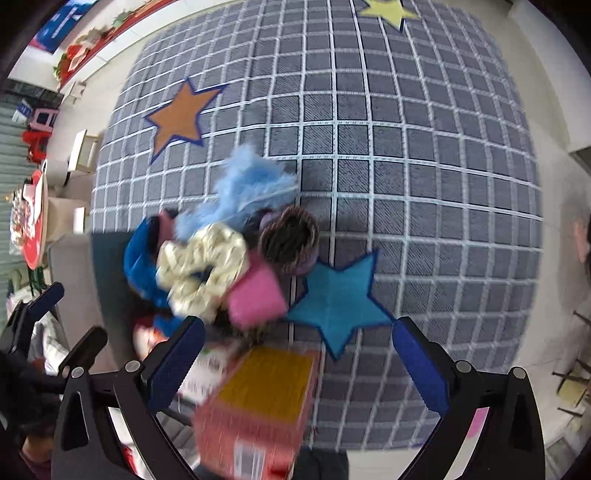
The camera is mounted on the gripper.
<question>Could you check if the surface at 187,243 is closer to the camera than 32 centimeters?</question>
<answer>Yes.</answer>
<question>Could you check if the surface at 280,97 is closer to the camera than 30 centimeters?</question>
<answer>Yes.</answer>
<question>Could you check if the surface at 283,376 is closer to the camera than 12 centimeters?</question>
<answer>No.</answer>
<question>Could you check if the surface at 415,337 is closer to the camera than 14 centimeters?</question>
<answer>Yes.</answer>
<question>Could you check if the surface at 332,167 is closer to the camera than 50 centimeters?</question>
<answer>Yes.</answer>
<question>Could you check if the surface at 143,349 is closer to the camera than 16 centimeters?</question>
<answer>No.</answer>
